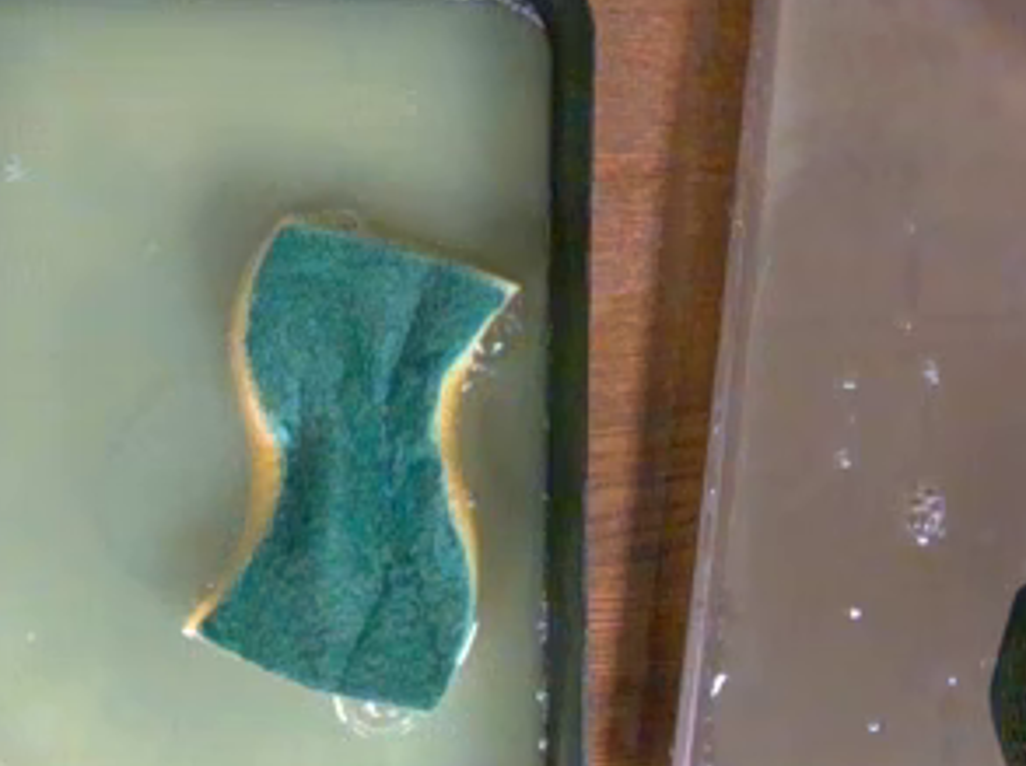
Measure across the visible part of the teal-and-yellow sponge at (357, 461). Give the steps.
Real size ≈ 11.9 cm
Edge pixels: (319, 690), (395, 238)
Size in the image = √((395 − 319)² + (690 − 238)²) = 458 px
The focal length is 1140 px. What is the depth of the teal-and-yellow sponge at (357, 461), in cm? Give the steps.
Distance from the camera = focal length × real size ÷ size in the image = 1140 × 11.9 ÷ 458 = 29.6 cm
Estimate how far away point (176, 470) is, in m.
0.315
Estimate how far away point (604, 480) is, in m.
0.328
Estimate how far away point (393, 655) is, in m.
0.297
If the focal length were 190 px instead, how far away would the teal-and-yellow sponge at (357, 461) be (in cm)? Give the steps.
Distance from the camera = focal length × real size ÷ size in the image = 190 × 11.9 ÷ 458 = 4.9 cm
